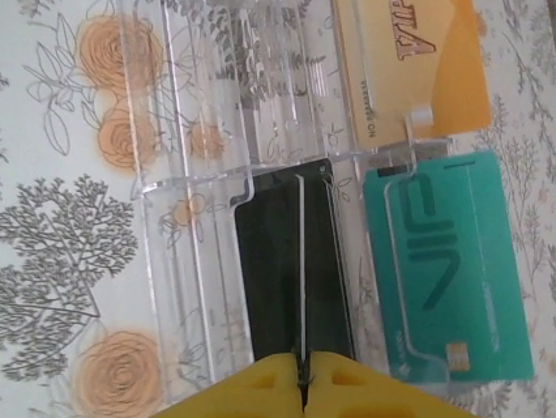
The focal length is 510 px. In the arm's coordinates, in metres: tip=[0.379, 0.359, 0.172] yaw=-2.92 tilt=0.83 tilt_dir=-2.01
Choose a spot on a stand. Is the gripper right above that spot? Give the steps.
Stand: at (202, 69)
Spot straight below the gripper: (102, 326)
Offset right in the image ≈ 0.043 m
Offset up in the image ≈ 0.126 m
Image right, in the arm's axes = (cos(yaw), sin(yaw)) = (cos(-2.92), sin(-2.92)) = (-0.976, -0.220)
Image up, in the arm's axes = (-sin(yaw), cos(yaw)) = (0.220, -0.976)
Move = offset right × image right + offset up × image up = 0.043 × (-0.976, -0.220) + 0.126 × (0.220, -0.976) = (-0.014, -0.132) m
New position = tip + move = (0.379, 0.359) + (-0.014, -0.132) = (0.365, 0.227) m
Distance to move = √((-0.014)² + (-0.132)²) = 0.133 m
Lined up (within 0.02 m)? 0.133 ≥ 0.02, so no
